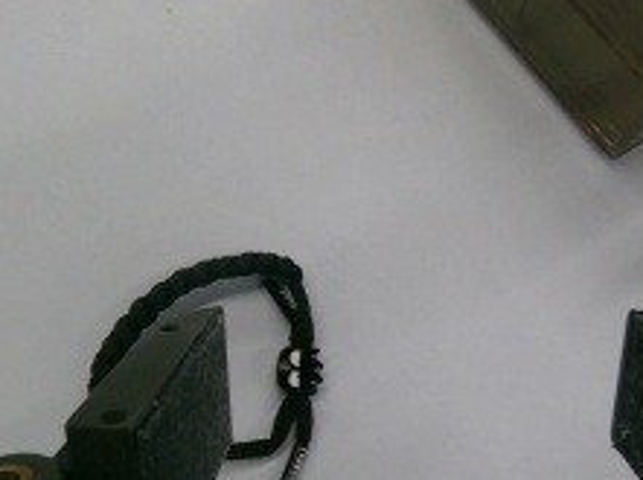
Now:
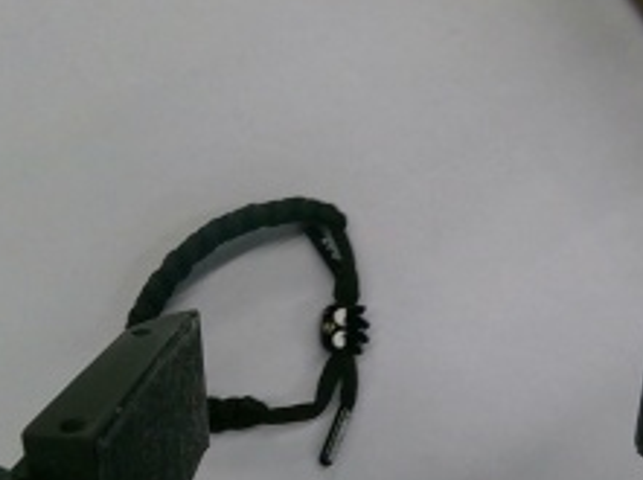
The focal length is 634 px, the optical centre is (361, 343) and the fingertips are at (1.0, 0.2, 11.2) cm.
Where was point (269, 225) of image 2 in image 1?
[230, 277]
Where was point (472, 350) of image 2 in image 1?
[421, 391]
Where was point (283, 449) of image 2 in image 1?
out of view
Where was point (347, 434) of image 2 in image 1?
[303, 472]
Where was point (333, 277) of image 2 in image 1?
[289, 324]
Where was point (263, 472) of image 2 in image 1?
out of view
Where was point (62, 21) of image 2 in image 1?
[51, 106]
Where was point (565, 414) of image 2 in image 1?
[511, 450]
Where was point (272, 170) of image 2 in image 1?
[234, 231]
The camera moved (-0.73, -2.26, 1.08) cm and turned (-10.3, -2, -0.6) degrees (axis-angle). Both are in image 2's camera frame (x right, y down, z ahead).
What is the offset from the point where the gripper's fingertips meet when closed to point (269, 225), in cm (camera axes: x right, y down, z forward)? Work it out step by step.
Same point in image 1: (230, 277)
Lens distortion: small
With the camera's turn undone = (230, 277) rotated by (10.3, 2, 0.6) degrees = (250, 158)
Disparity in y = 158 - 225 = -67 px
Pixels from centre = 158 - 343 = -185 px
Depth = (focal length × move down - pixels from centre × move ahead) / disparity = (634 × (-2.26) - (-185) × 1.08) / (-67) = (-1432.84 - (-199.8)) / (-67) = -1233.04 / (-67) = 18.4 cm
Right of the camera = (x - centre x) × depth / focal length = (269 - 361) × 18.4 / 634 = -2.7 cm
Down from the camera = (y - centre y) × depth / focal length = (225 - 343) × 18.4 / 634 = -3.4 cm
From the fingertips = (right, down, depth) - fingertips = (-2.7, -3.4, 18.4) - (1.0, 0.2, 11.2) = (-3.7, -3.6, 7.2) cm
If I closed now, would that point be between the fingertips? no
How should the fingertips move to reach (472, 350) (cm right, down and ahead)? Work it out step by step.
Same point in image 1: (421, 391)
Lens distortion: small
With the camera's turn undone = (421, 391) rotated by (10.3, 2, 0.6) degrees = (444, 277)
Disparity in y = 277 - 350 = -73 px
Pixels from centre = 277 - 343 = -66 px
Depth = (focal length × move down - pixels from centre × move ahead) / disparity = (634 × (-2.26) - (-66) × 1.08) / (-73) = (-1432.84 - (-71.28)) / (-73) = -1361.56 / (-73) = 18.7 cm
Right of the camera = (x - centre x) × depth / focal length = (472 - 361) × 18.7 / 634 = 3.3 cm
Down from the camera = (y - centre y) × depth / focal length = (350 - 343) × 18.7 / 634 = 0.2 cm
From the fingertips = (right, down, depth) - fingertips = (3.3, 0.2, 18.7) - (1.0, 0.2, 11.2) = (2.3, 0.0, 7.5) cm
If I closed now, would that point be between the fingertips? no
